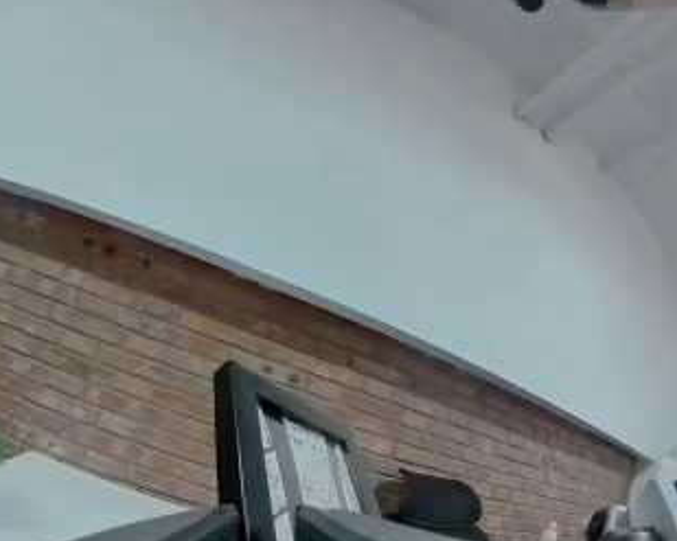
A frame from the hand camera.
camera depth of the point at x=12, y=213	711 mm
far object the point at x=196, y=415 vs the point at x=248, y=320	the point at x=248, y=320
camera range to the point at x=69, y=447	592 mm
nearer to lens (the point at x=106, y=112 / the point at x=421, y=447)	the point at x=106, y=112
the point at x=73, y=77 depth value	788 mm
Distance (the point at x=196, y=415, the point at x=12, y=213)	840 mm
